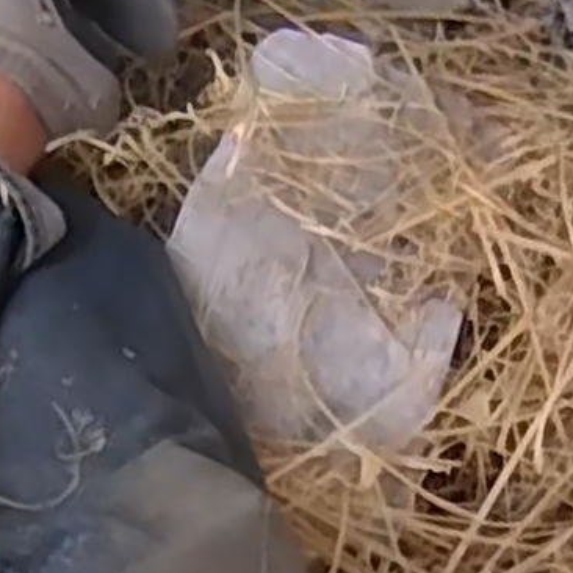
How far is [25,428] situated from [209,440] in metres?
0.097

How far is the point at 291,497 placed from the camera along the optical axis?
0.642 meters

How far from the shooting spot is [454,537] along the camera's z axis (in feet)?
2.236

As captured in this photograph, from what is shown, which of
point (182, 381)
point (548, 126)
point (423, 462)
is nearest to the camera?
point (182, 381)

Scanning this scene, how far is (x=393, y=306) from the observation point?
0.729 meters

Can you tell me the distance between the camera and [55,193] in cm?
73.6

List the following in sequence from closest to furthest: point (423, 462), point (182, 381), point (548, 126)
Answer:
1. point (182, 381)
2. point (423, 462)
3. point (548, 126)

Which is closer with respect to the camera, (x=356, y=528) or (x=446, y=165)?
(x=356, y=528)

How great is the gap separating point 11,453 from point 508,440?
293 mm

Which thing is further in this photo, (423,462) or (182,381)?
(423,462)

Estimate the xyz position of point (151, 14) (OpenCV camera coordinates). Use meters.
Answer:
(-0.093, -0.186, 0.792)

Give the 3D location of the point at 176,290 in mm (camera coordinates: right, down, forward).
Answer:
(-67, 2, 701)

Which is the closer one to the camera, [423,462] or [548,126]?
[423,462]

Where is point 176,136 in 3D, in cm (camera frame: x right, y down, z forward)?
(-7.4, -10.0, 77.4)

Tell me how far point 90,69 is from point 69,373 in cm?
24.5

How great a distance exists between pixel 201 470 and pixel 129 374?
0.323 feet

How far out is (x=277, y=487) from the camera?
25.28 inches

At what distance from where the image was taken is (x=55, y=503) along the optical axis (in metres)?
0.545

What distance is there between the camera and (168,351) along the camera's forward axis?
639 millimetres

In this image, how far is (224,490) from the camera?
20.34 inches

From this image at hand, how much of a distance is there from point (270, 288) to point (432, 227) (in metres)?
0.111

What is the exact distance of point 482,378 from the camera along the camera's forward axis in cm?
72.8

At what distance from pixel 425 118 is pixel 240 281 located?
176mm
